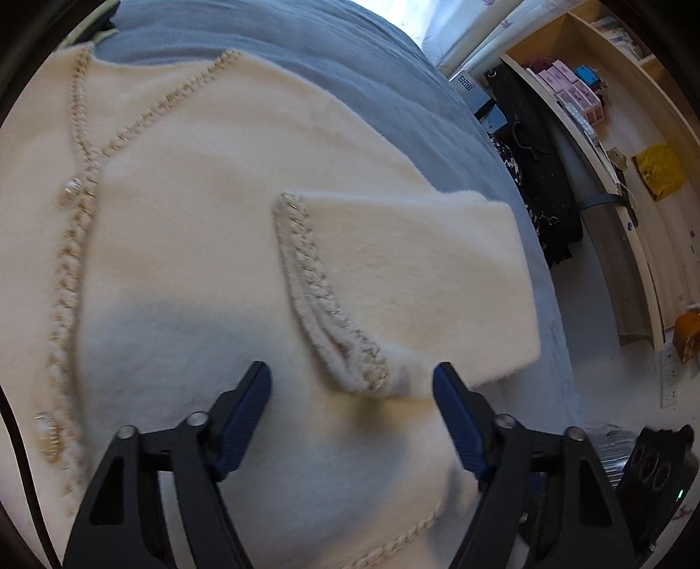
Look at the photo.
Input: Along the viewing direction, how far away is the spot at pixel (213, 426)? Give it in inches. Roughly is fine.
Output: 3 in.
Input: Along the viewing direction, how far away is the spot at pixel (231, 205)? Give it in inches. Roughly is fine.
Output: 5 in.
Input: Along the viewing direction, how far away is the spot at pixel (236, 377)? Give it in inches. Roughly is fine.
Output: 4 in.
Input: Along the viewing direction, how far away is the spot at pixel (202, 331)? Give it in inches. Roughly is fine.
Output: 4 in.
